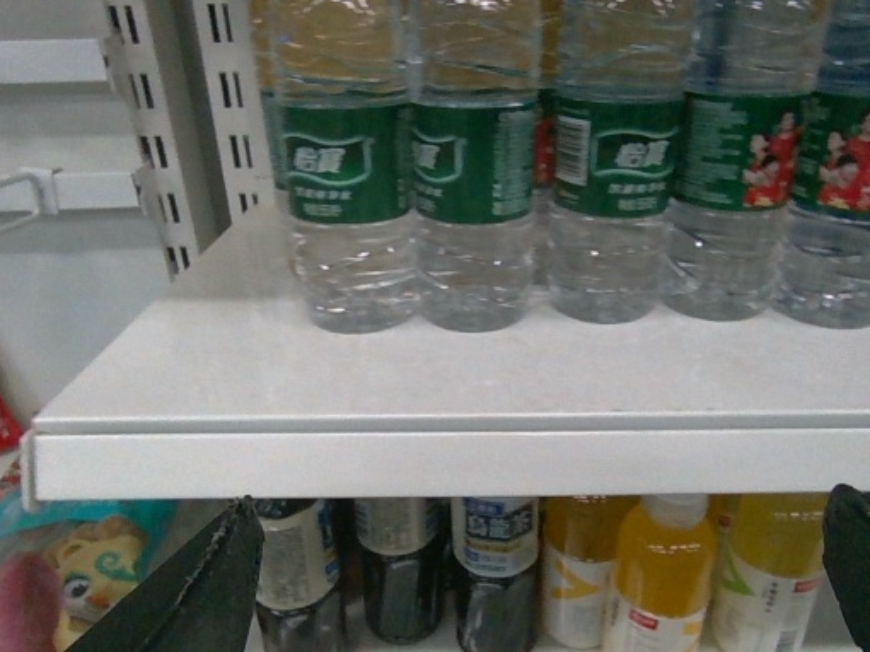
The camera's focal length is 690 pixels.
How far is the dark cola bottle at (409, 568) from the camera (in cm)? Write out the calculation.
Real size ≈ 6.1 cm
Edges: (363, 573), (444, 566)
Size in the image = sqrt((444 - 363)^2 + (573 - 566)^2) = 81 px
Distance = focal length * real size / size in the image = 690 * 6.1 / 81 = 52.0 cm
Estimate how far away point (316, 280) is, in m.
0.353
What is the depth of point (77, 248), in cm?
60.8
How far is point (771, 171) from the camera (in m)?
0.328
